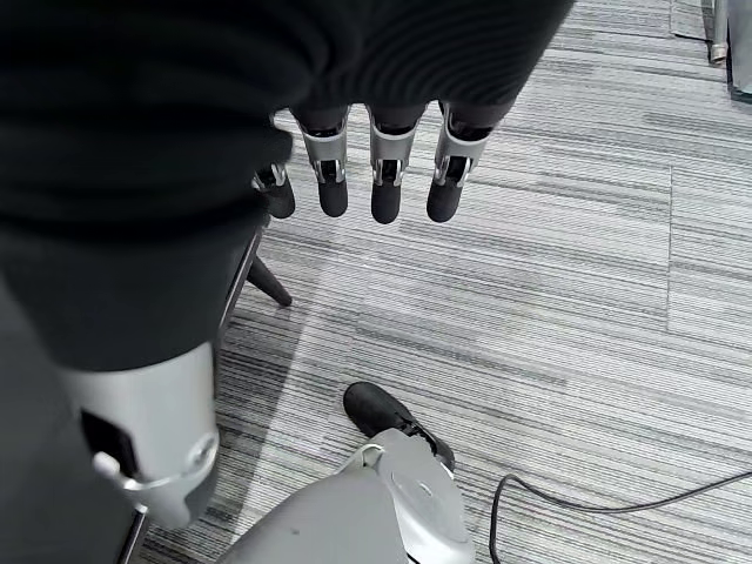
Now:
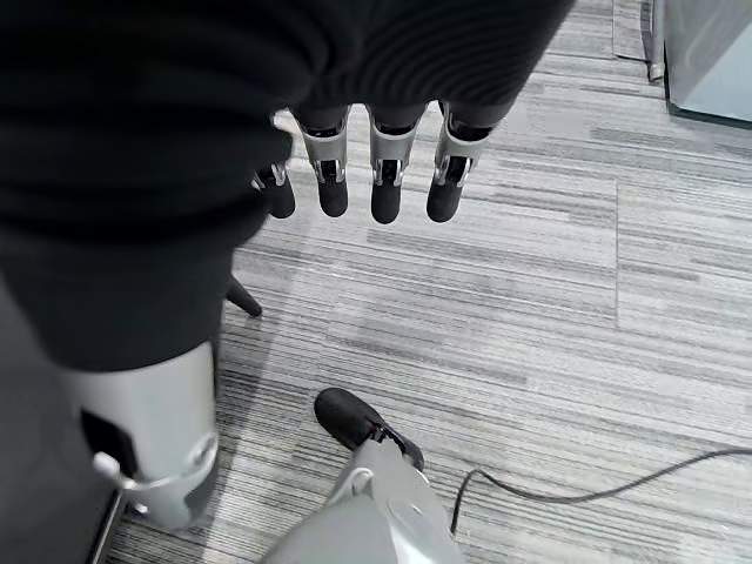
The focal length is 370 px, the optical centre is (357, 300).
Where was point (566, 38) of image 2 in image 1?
[619, 14]
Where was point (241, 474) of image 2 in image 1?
[269, 463]
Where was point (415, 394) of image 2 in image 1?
[446, 392]
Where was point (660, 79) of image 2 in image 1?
[722, 60]
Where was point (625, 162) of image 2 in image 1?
[682, 151]
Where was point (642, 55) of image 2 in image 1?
[702, 34]
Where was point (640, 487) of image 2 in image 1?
[686, 500]
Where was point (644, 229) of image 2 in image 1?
[701, 224]
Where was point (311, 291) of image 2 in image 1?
[341, 283]
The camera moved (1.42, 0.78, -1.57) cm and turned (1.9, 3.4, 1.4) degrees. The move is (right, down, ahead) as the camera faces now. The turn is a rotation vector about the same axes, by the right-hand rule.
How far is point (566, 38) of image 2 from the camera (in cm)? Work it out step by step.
Match in image 1: (619, 14)
Lens distortion: small
Corrected for the turn = (619, 14) rotated by (-1.9, -3.4, -1.4) degrees = (575, 38)
Shift in x = 575 − 566 = 9 px, too small to triangulate
Estimated depth ≈ 78.9 cm
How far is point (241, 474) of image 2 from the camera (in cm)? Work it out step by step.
Match in image 1: (269, 463)
Lens distortion: small
Corrected for the turn = (269, 463) rotated by (-1.9, -3.4, -1.4) degrees = (248, 483)
Shift in y = 483 − 474 = 9 px, too small to triangulate
Estimated depth ≈ 54.3 cm
